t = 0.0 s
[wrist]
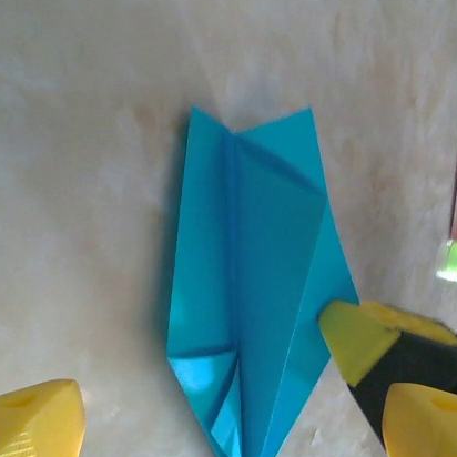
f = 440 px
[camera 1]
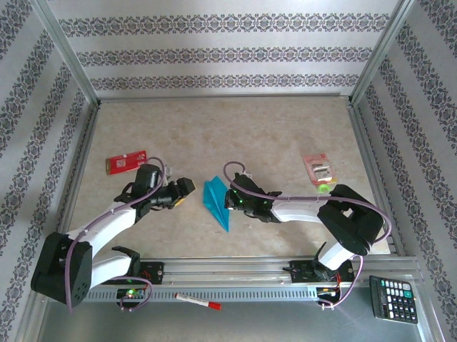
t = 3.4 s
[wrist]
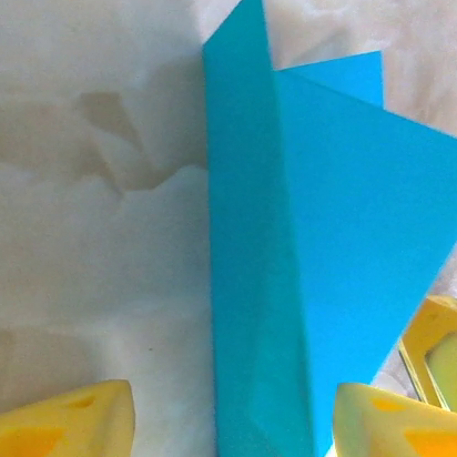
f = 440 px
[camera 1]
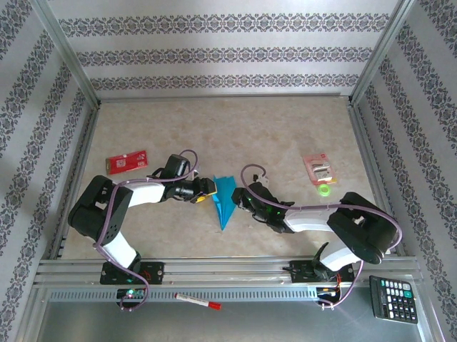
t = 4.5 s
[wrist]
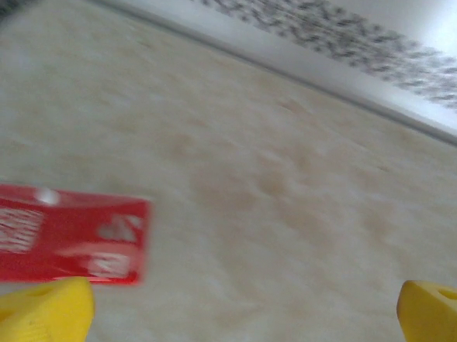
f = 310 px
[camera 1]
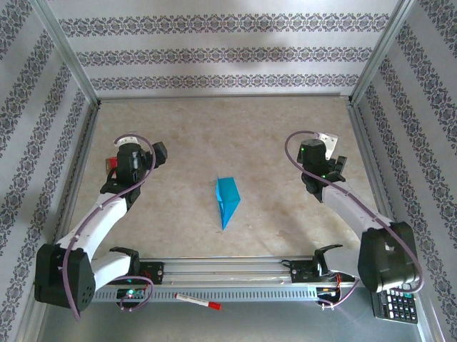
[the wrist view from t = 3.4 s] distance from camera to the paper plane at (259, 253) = 10 centimetres
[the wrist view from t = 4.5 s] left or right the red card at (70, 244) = Left
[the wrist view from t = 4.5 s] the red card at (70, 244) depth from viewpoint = 24 centimetres
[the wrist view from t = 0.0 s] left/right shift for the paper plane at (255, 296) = Right by 1 centimetre
